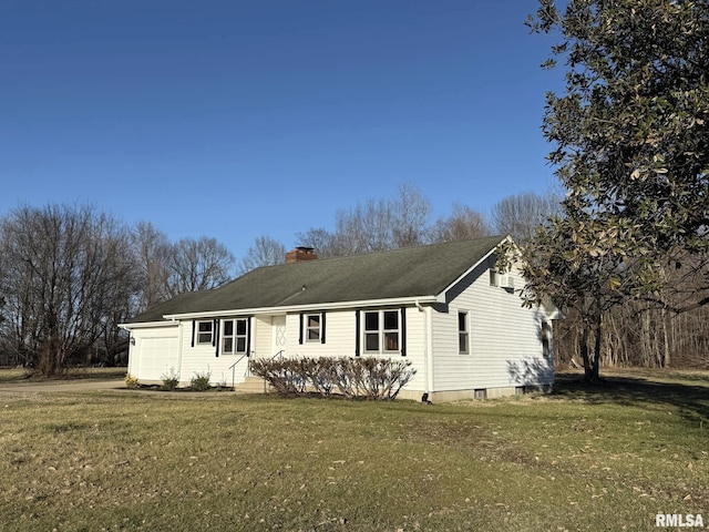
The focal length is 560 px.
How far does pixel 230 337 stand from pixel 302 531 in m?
16.0

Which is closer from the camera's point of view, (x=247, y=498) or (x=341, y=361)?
(x=247, y=498)

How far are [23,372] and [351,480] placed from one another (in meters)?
34.7

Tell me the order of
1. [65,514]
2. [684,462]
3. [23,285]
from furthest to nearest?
[23,285] → [684,462] → [65,514]

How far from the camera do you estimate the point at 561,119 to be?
955 cm

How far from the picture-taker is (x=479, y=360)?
1705cm

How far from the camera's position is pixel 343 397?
1609 cm

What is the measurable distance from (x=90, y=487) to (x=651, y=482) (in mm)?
6289

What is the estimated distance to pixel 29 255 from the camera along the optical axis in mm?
35344

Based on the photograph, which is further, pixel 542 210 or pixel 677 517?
pixel 542 210

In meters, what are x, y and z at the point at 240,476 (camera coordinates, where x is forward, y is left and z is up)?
(6.55, 1.32, -2.44)

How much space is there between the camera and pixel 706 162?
25.5 ft

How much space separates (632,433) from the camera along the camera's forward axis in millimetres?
10000

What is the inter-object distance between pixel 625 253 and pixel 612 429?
4.64m

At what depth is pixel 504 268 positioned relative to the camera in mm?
9711

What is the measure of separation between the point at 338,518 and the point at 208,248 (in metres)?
56.1

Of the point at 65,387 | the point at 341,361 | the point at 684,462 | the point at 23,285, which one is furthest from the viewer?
the point at 23,285

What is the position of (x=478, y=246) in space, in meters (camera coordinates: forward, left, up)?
(18.50, -4.05, 0.64)

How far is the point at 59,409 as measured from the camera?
41.9 feet

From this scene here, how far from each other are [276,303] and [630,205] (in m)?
12.8

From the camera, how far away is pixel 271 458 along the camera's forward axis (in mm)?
7500

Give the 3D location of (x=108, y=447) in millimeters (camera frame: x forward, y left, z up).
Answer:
(8164, 3566, -2620)

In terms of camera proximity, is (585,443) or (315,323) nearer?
(585,443)
